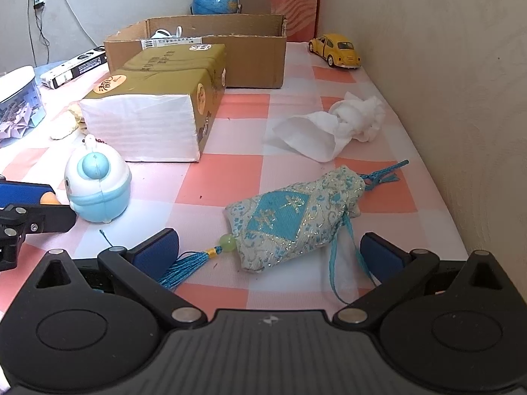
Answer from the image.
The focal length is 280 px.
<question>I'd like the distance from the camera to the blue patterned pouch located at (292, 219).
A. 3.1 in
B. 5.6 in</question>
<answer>B. 5.6 in</answer>
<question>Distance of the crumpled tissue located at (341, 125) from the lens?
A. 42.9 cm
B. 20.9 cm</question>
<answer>B. 20.9 cm</answer>
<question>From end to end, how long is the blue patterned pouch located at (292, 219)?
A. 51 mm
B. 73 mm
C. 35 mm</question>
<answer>B. 73 mm</answer>
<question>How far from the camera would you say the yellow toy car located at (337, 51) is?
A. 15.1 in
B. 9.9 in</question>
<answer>A. 15.1 in</answer>
